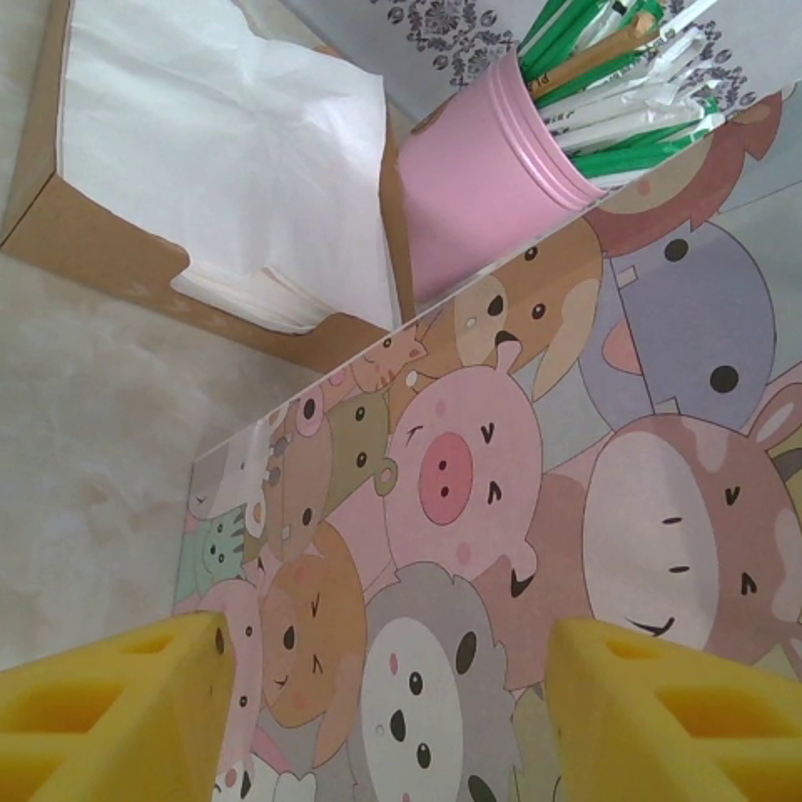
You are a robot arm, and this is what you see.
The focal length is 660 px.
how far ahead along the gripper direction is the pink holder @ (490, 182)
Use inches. I'd say 13.9 inches.
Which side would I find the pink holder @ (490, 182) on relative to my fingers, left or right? Should be right.
